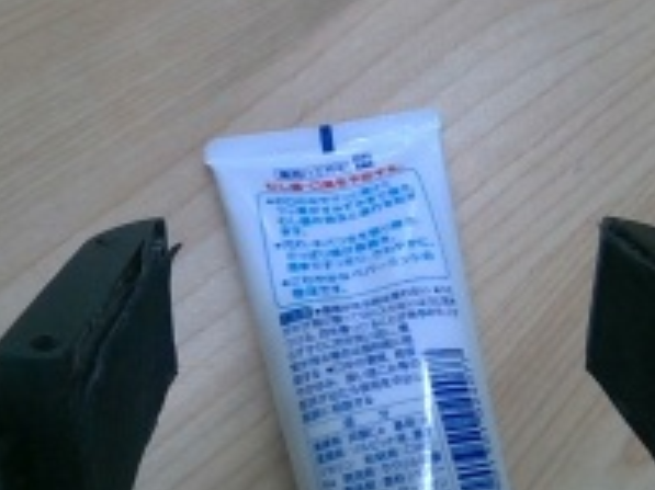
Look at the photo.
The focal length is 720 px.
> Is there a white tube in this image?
yes
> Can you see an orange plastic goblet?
no
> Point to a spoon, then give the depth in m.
no spoon visible
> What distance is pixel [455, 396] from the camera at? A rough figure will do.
approximately 0.15 metres
